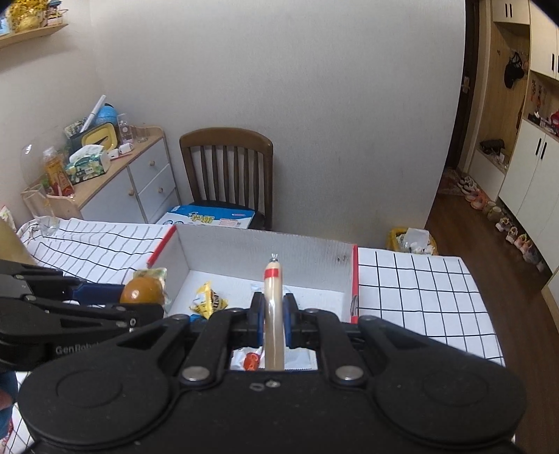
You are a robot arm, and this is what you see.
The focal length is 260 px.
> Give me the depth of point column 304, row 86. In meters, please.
~0.869 m
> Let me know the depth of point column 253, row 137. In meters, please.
~0.941 m
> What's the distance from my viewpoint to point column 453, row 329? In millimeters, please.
~333 mm
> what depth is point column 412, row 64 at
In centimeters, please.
~72.2 cm
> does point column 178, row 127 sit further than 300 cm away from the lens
No
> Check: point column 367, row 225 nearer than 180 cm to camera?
Yes
